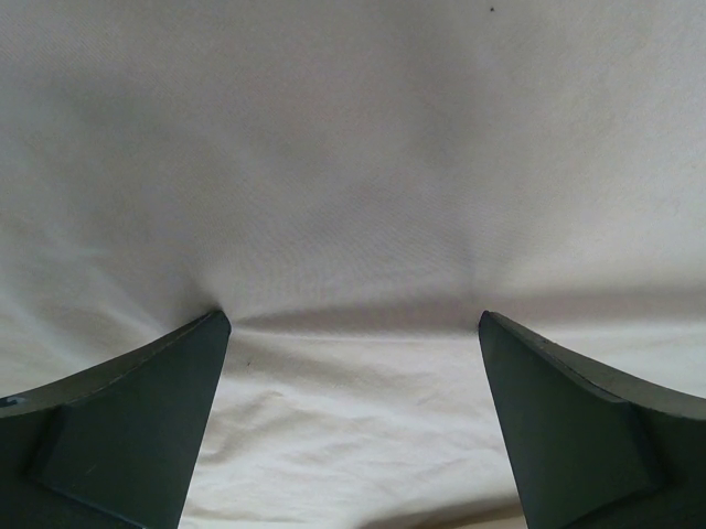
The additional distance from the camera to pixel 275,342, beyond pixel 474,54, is 5 centimetres.
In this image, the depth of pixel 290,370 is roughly 17 centimetres.
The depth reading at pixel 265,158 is 12 centimetres.
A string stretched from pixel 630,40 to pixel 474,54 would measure 4 centimetres.
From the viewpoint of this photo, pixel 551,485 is 10 centimetres away.
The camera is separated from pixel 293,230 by 13 centimetres.
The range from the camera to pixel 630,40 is 11 centimetres.
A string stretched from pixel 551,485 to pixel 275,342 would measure 10 centimetres.
